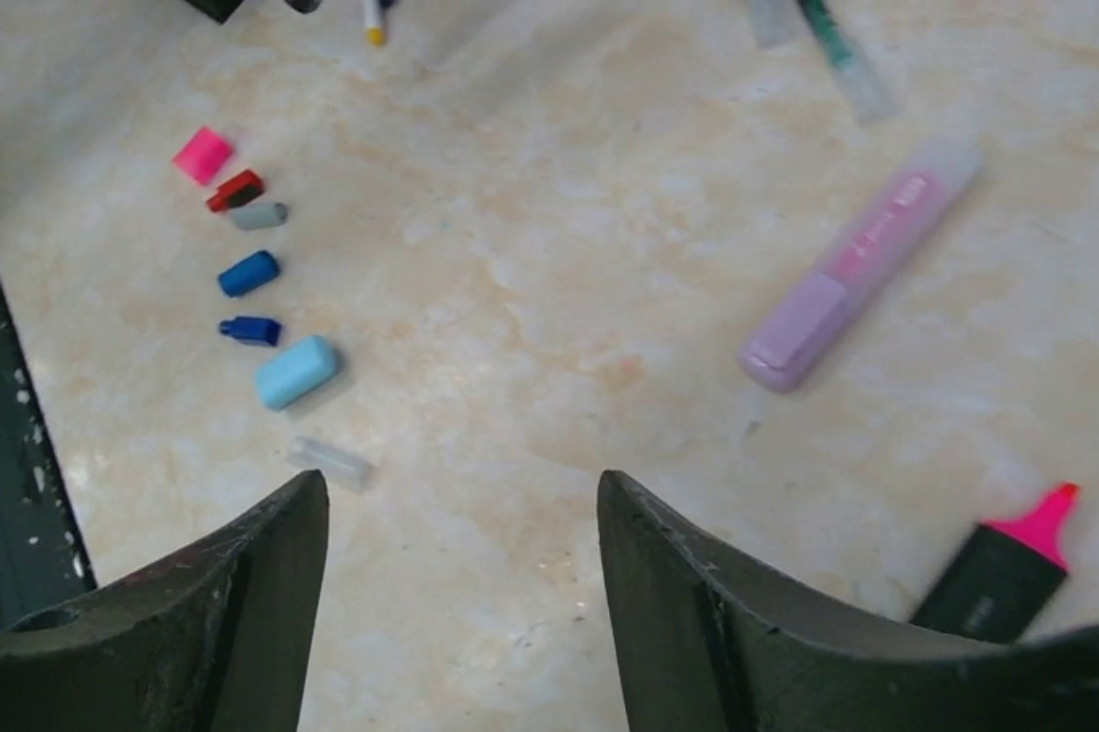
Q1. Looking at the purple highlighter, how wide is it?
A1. 2.4 cm

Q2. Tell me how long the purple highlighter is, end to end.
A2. 12.5 cm

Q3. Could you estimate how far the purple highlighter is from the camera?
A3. 26.4 cm

